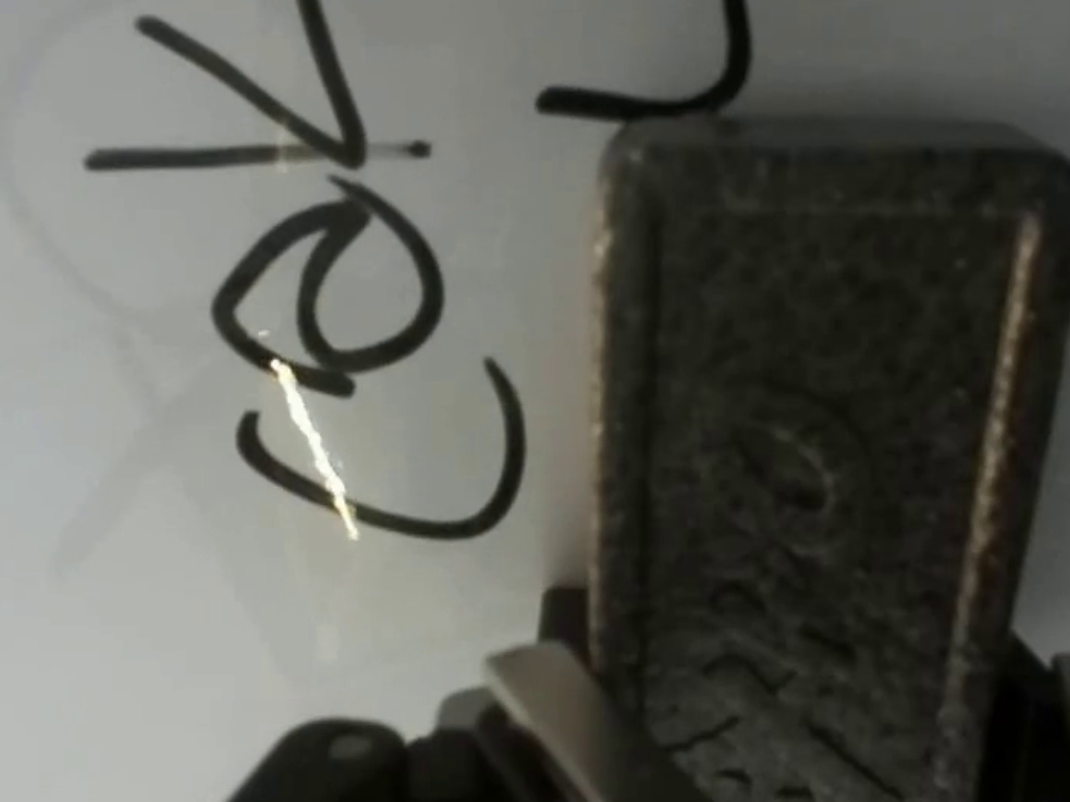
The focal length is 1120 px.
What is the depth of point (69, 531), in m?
0.163
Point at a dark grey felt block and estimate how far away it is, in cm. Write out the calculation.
Position in the image: (841, 256)
Opposite edges: (597, 507), (1030, 520)
Size in the image = √((1030 − 597)² + (520 − 507)²) = 433 px
Real size ≈ 4.8 cm
Depth = focal length × real size ÷ size in the image = 1120 × 4.8 ÷ 433 = 12.4 cm
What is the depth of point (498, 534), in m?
0.163
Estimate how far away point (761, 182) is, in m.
0.113
